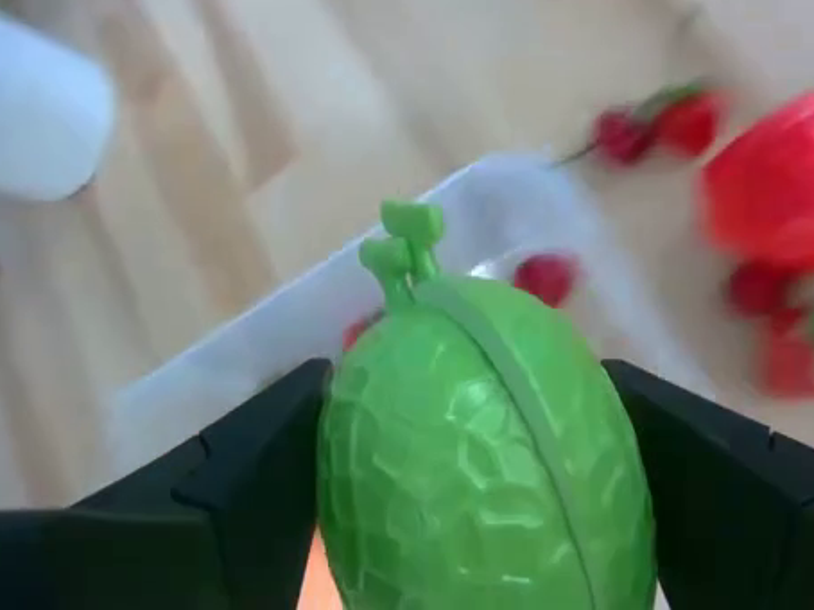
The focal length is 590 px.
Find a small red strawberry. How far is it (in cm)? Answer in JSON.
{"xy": [545, 275], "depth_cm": 23.7}
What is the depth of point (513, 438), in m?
0.072
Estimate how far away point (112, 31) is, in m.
0.360
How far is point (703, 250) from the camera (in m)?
0.223
